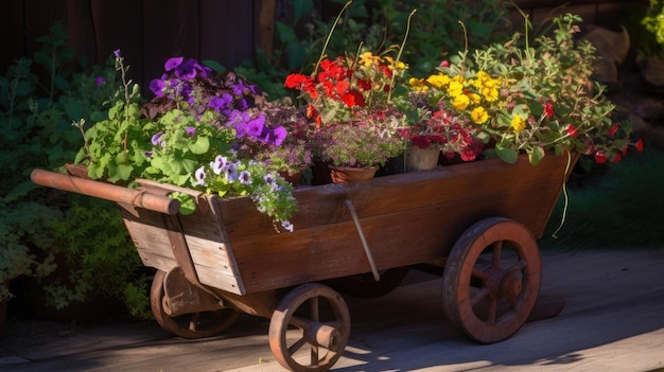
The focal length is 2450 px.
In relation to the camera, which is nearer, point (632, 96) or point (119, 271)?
point (119, 271)

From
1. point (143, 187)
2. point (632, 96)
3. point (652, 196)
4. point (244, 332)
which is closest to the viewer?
point (143, 187)

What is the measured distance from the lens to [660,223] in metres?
12.9

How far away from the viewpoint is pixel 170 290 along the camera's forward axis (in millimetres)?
8489

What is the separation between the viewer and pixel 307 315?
1000 cm

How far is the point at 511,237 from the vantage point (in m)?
9.30

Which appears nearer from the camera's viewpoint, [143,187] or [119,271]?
[143,187]

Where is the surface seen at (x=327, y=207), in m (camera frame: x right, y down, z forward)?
(-0.02, 0.07, 8.26)

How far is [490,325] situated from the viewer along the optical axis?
9266mm

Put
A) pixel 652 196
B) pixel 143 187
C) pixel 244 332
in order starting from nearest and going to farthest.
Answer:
pixel 143 187
pixel 244 332
pixel 652 196

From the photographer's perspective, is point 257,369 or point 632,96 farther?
point 632,96

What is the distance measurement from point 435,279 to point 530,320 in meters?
1.58

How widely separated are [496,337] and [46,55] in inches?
98.2

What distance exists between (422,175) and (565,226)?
4365 mm

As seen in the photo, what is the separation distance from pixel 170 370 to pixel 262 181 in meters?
1.15

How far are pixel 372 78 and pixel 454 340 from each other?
107 centimetres

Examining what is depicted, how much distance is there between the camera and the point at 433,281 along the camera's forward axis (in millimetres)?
11450

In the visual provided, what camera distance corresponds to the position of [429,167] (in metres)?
8.92

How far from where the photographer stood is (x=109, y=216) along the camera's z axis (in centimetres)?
953

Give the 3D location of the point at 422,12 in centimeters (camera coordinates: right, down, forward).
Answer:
(46, -88, 1248)

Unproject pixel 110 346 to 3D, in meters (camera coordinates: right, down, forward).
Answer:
(-0.84, 0.61, 9.35)

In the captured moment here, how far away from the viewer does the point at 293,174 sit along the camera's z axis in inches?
323

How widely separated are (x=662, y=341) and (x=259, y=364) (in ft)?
5.44
